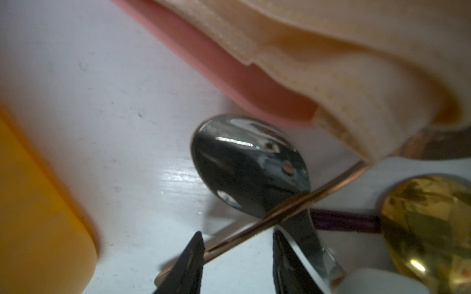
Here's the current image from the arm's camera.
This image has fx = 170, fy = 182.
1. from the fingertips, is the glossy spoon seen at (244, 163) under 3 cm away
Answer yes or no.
no
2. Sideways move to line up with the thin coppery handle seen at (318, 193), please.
About 1.6 in right.
